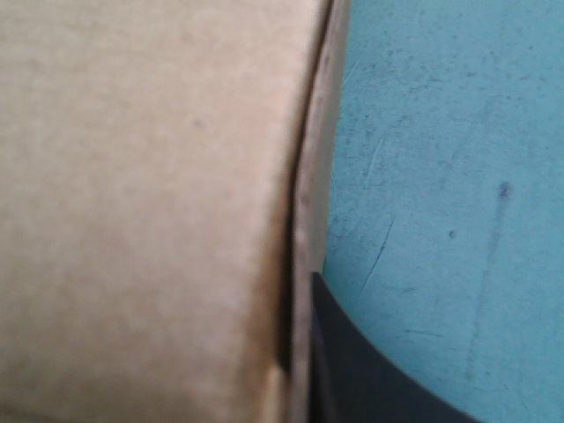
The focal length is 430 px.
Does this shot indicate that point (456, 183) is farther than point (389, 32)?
No

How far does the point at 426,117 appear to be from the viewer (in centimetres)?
26.6

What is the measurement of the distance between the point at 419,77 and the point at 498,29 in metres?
0.060

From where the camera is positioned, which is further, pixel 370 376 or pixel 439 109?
pixel 439 109

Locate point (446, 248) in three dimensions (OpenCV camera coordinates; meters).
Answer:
(0.090, 0.031, 0.237)

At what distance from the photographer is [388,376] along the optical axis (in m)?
0.073

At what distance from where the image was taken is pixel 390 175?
0.842ft

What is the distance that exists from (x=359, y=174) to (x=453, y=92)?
7.8cm

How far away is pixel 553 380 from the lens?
0.684ft

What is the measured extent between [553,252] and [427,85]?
0.388 feet

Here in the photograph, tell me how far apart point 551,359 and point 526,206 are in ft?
0.254

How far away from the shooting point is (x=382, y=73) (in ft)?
0.923

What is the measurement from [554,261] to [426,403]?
202 mm

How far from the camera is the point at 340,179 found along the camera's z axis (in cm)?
26.1

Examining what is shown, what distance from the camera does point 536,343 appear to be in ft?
0.706

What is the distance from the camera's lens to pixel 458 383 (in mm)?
215

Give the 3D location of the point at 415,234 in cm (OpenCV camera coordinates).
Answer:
(7.5, 2.4, 24.3)

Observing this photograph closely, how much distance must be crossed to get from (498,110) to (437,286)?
0.367 ft

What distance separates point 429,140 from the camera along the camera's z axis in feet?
0.854

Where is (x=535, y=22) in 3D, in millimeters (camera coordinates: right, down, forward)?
(160, -106, 276)

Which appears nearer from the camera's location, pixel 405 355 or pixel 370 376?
pixel 370 376

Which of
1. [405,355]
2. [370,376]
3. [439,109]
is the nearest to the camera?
[370,376]

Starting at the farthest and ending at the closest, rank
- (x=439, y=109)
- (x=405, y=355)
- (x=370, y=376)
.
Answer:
(x=439, y=109)
(x=405, y=355)
(x=370, y=376)
